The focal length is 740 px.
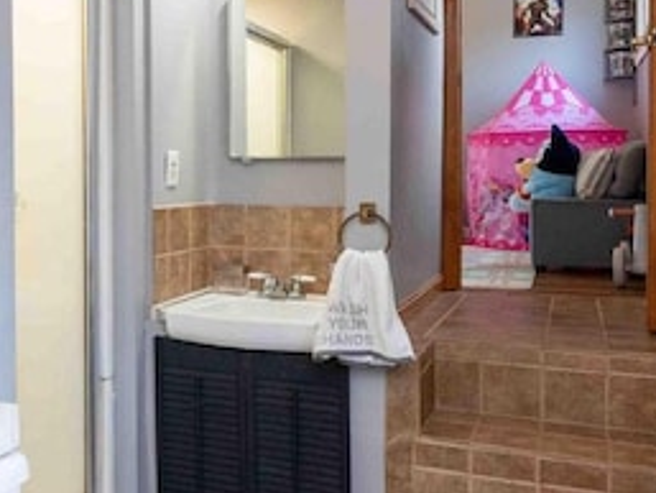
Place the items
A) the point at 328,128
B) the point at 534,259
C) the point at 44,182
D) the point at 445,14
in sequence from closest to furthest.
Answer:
the point at 44,182
the point at 328,128
the point at 445,14
the point at 534,259

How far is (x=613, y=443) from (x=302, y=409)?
2.76ft

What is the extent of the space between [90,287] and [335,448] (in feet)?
2.92

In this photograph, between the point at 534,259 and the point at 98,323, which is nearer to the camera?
the point at 98,323

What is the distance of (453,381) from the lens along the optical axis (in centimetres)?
240

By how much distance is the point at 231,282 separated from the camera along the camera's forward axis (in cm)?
272

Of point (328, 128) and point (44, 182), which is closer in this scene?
point (44, 182)

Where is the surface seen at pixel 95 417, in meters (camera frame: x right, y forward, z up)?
(-0.75, 2.33, -0.54)

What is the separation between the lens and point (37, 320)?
210 cm

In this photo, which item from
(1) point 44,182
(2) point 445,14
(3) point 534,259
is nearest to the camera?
(1) point 44,182

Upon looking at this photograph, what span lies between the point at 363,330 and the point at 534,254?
2.47 m

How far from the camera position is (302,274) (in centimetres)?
265

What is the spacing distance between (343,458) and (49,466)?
0.87 meters

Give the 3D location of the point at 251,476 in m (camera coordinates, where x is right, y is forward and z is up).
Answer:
(-0.25, 2.31, -0.69)

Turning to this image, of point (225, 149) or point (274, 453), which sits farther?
point (225, 149)

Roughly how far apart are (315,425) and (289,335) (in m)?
0.27

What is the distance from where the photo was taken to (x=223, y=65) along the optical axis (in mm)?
2744

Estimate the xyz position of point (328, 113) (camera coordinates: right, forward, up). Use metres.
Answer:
(-0.01, 2.65, 0.48)

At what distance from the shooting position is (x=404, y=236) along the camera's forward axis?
2604mm

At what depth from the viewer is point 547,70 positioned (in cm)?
536

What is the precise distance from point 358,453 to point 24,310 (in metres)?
1.04

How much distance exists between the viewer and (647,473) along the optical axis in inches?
80.6

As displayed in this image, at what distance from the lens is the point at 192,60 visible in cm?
261
